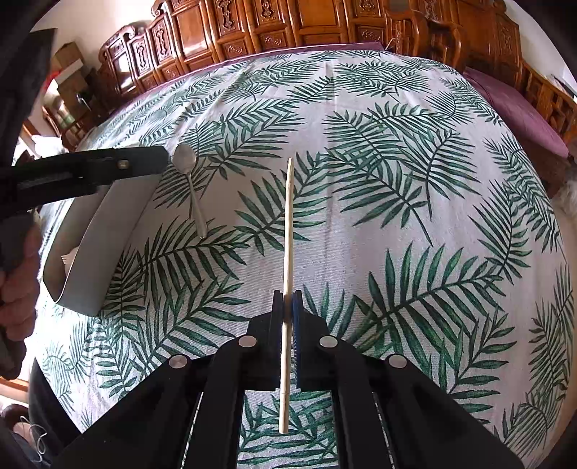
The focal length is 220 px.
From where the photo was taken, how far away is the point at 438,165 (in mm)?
164

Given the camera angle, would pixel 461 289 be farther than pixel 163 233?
No

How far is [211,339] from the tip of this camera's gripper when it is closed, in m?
0.060

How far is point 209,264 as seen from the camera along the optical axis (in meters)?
0.163

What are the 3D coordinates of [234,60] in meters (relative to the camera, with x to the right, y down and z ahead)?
(-0.262, -0.914, 0.807)

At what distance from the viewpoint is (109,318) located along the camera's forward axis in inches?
6.26

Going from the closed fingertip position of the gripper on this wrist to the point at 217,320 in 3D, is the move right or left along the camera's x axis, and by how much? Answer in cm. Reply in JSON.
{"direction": "left", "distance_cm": 4.9}

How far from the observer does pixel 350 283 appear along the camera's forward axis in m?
0.137

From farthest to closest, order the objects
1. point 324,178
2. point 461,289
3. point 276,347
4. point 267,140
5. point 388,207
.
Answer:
point 267,140 > point 324,178 > point 388,207 > point 461,289 > point 276,347

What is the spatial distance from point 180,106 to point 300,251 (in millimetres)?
409

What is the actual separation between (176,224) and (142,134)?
0.300 m

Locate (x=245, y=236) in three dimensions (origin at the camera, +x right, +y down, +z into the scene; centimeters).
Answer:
(-3.1, -0.6, 16.7)

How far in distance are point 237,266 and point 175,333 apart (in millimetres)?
72

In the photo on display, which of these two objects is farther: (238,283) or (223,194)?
(223,194)

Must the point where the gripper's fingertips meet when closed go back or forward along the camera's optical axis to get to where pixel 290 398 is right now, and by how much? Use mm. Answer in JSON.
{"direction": "back", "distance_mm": 19}

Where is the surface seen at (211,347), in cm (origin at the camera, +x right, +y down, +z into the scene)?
(-5.1, 7.0, 13.4)

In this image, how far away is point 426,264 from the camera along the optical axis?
0.130 m

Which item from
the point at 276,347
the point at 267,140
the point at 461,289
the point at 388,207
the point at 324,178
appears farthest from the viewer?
the point at 267,140

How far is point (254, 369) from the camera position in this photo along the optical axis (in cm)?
6.7

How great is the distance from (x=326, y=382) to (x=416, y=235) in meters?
0.123

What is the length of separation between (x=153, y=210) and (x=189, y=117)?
0.662 feet

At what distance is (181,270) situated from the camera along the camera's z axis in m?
0.166

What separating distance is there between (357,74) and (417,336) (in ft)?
1.242

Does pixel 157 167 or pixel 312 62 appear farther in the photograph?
pixel 312 62

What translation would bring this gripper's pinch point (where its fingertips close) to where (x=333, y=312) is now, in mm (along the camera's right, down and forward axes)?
(27, 6, 1)

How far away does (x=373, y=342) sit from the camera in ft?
0.382

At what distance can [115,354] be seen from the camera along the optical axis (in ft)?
0.461
